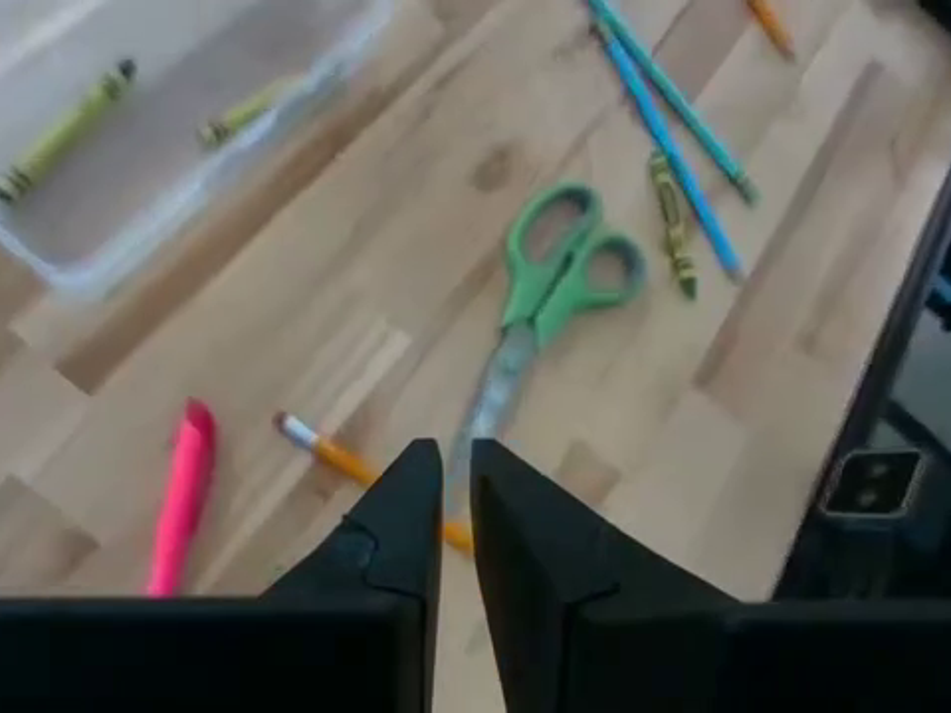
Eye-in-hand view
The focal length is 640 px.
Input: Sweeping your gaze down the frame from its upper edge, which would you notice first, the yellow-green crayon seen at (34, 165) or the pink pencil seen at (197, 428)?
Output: the yellow-green crayon
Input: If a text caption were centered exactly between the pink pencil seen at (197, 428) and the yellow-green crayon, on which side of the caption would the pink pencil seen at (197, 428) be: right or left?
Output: right
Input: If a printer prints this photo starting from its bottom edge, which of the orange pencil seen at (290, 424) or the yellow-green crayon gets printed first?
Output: the orange pencil
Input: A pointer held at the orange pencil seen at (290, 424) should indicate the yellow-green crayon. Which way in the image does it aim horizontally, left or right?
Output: left
